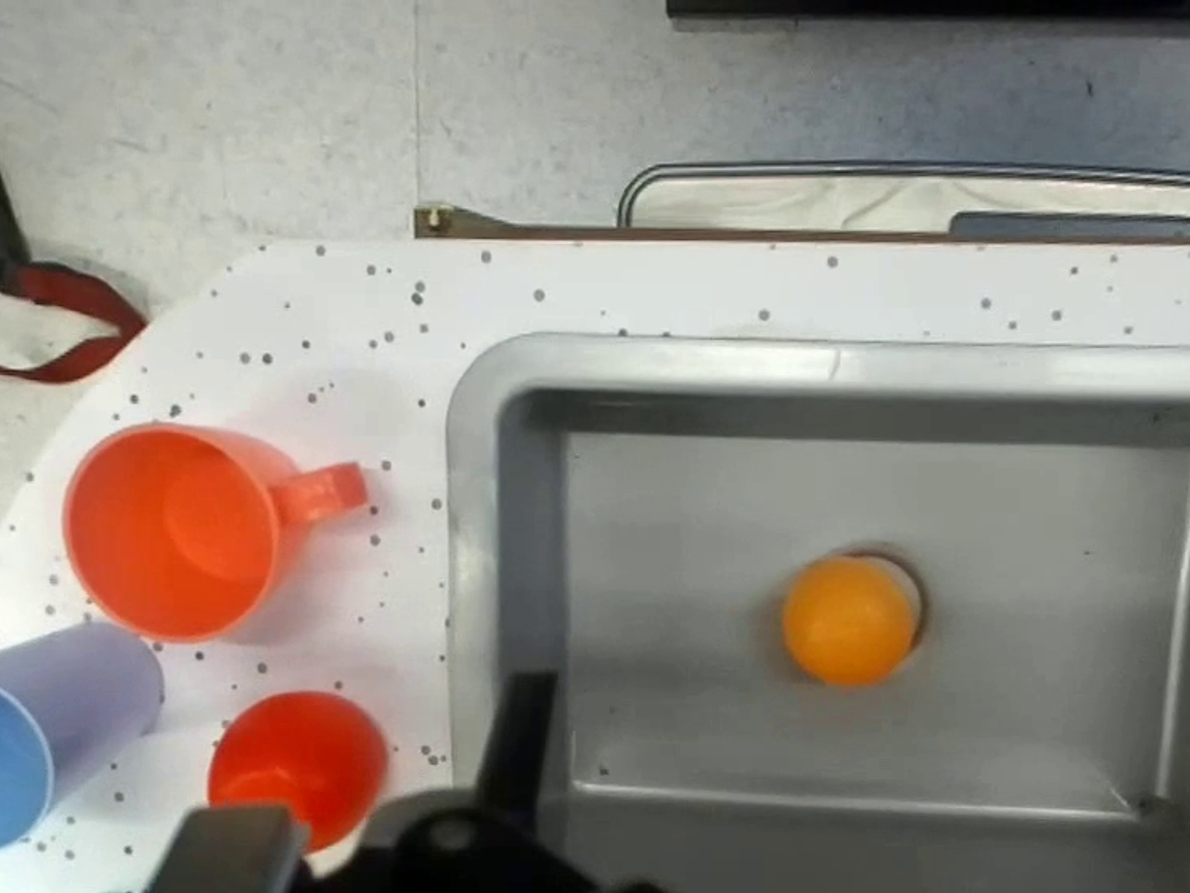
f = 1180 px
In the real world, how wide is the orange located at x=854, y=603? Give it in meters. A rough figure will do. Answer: 0.04 meters.
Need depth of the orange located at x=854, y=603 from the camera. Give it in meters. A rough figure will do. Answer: 0.36 meters.
